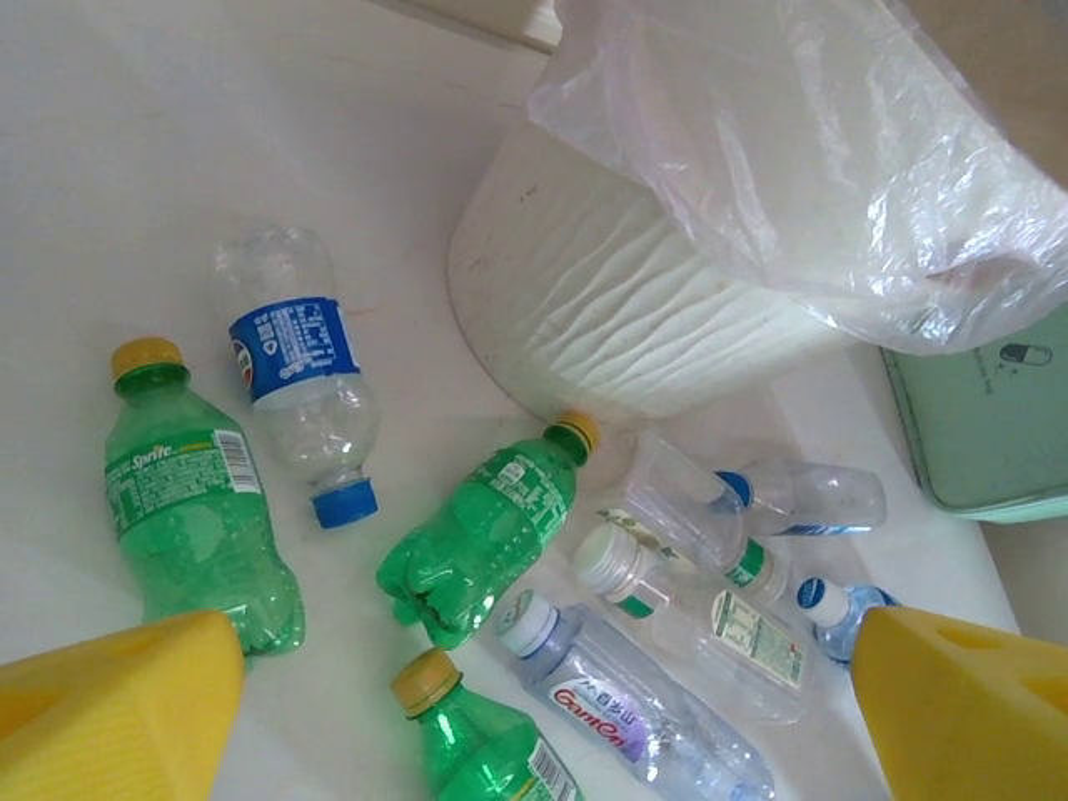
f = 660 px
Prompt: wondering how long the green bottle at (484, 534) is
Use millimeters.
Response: 156 millimeters.

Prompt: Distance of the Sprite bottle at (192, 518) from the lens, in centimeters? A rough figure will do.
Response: 27 centimeters.

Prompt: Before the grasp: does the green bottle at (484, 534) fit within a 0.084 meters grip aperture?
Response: Yes.

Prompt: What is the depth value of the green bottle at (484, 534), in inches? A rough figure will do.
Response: 13 inches.

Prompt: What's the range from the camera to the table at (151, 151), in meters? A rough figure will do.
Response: 0.38 meters.

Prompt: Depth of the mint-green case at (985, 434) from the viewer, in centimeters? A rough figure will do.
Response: 60 centimeters.

